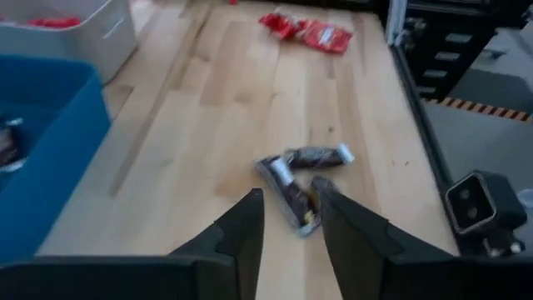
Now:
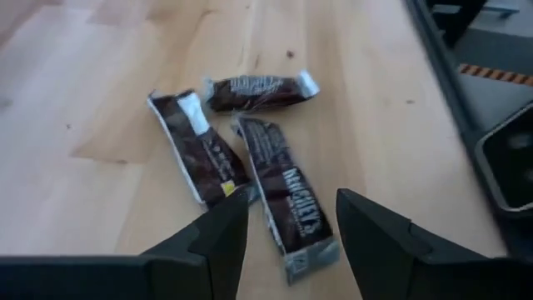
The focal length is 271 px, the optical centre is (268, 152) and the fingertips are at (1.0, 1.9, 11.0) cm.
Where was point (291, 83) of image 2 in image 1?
[335, 153]
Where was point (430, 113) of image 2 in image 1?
[419, 171]
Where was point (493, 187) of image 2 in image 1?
[453, 219]
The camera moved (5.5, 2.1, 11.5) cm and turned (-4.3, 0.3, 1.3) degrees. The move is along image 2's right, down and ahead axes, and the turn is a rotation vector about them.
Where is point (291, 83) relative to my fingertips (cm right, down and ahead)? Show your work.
Match in image 1: (335, 153)
Lens distortion: small
Without the rotation = (335, 153) rotated by (4.3, -0.3, -1.3) degrees = (333, 131)
Shift in y = 131 − 83 = 48 px
Pixels from centre = 131 − 152 = -21 px
Depth = (focal length × move down − pixels from centre × move ahead) ÷ shift = (271 × 2.1 − (-21) × 11.5) ÷ 48 = (569.1 − (-241.5)) ÷ 48 = 810.6 ÷ 48 = 16.9 cm
Right of the camera = (x − centre x) × depth ÷ focal length = (291 − 268) × 16.9 ÷ 271 = 1.4 cm
Down from the camera = (y − centre y) × depth ÷ focal length = (83 − 152) × 16.9 ÷ 271 = -4.3 cm
Offset = (right, down, depth) − fingertips = (1.4, -4.3, 16.9) − (1.0, 1.9, 11.0) = (0.4, -6.2, 5.9) cm
Would the fingertips close on that exact spot? no
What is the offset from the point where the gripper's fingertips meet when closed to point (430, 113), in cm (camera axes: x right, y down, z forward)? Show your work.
Match in image 1: (419, 171)
Lens distortion: small
Without the rotation = (419, 171) rotated by (4.3, -0.3, -1.3) degrees = (417, 147)
Shift in y = 147 − 113 = 34 px
Pixels from centre = 147 − 152 = -5 px
Depth = (focal length × move down − pixels from centre × move ahead) ÷ shift = (271 × 2.1 − (-5) × 11.5) ÷ 34 = (569.1 − (-57.5)) ÷ 34 = 626.6 ÷ 34 = 18.4 cm
Right of the camera = (x − centre x) × depth ÷ focal length = (430 − 268) × 18.4 ÷ 271 = 11.0 cm
Down from the camera = (y − centre y) × depth ÷ focal length = (113 − 152) × 18.4 ÷ 271 = -2.6 cm
Offset = (right, down, depth) − fingertips = (11.0, -2.6, 18.4) − (1.0, 1.9, 11.0) = (10.0, -4.5, 7.4) cm
Would the fingertips close on that exact spot? no
